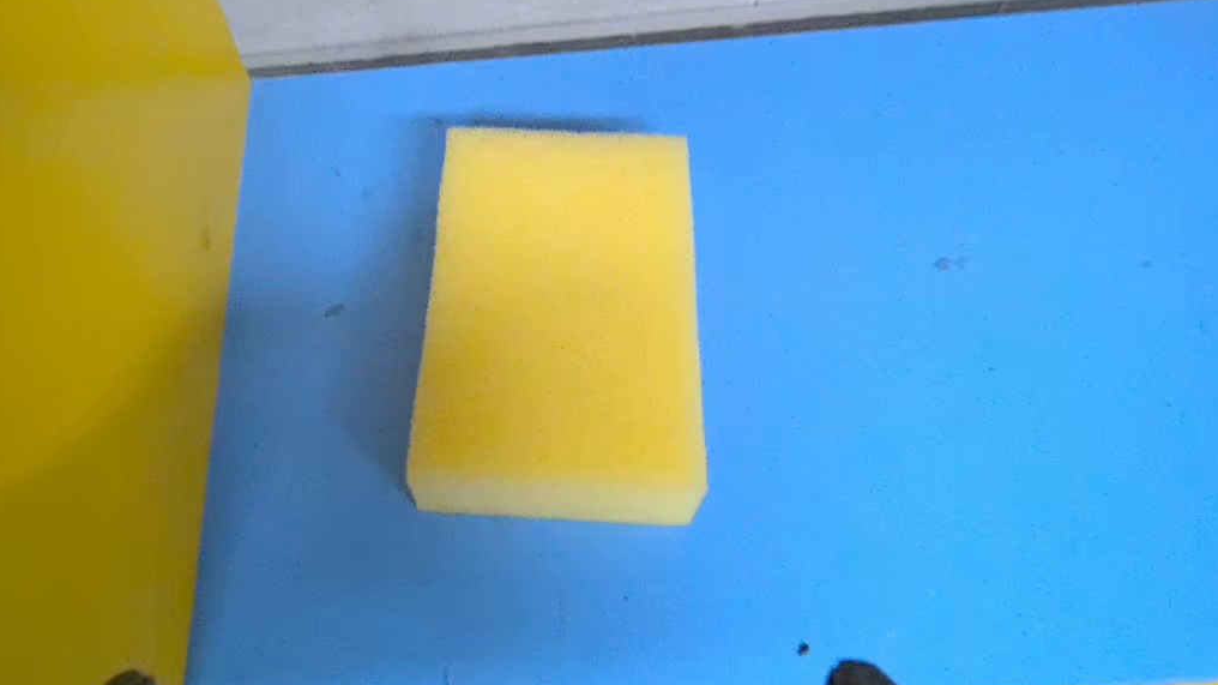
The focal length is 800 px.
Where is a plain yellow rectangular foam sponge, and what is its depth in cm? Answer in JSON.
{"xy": [561, 343], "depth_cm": 20.4}
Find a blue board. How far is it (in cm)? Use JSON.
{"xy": [1177, 293], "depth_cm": 23.3}
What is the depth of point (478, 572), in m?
0.206
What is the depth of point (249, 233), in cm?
25.9
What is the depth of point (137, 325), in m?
0.188
